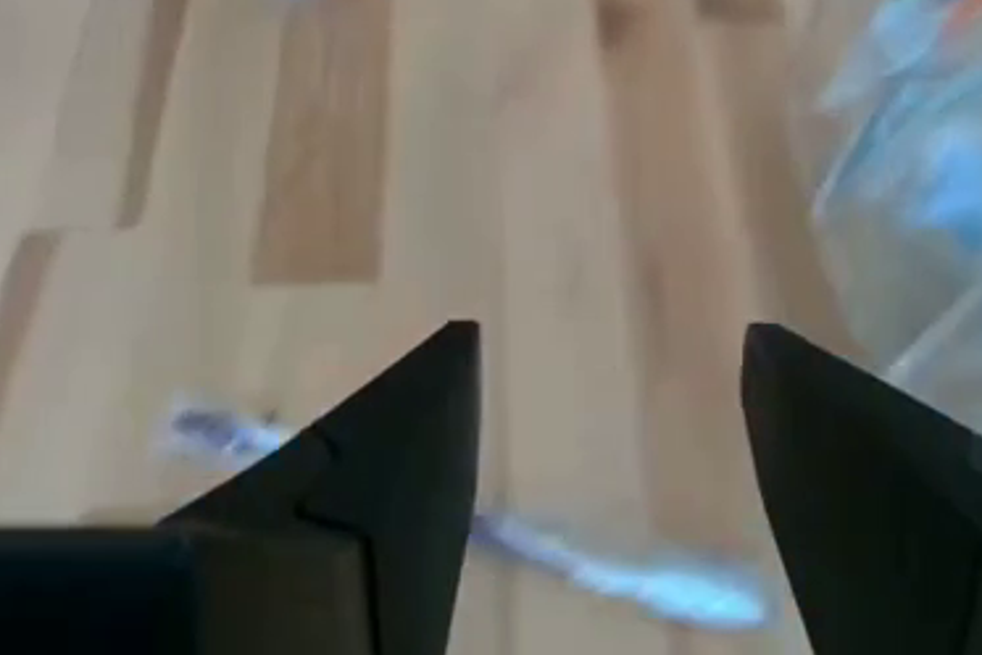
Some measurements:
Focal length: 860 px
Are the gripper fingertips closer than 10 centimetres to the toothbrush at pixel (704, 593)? no
